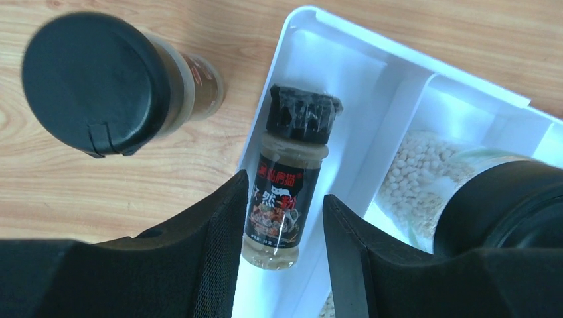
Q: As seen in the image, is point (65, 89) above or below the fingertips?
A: Above.
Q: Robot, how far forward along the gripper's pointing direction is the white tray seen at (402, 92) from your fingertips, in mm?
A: 63 mm.
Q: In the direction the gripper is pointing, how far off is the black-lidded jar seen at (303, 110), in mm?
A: 32 mm.
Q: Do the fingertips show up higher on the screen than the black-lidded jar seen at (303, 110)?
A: No.
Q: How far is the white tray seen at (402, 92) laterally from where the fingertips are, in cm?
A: Right: 7.0 cm.
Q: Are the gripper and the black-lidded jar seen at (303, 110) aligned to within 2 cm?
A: No.
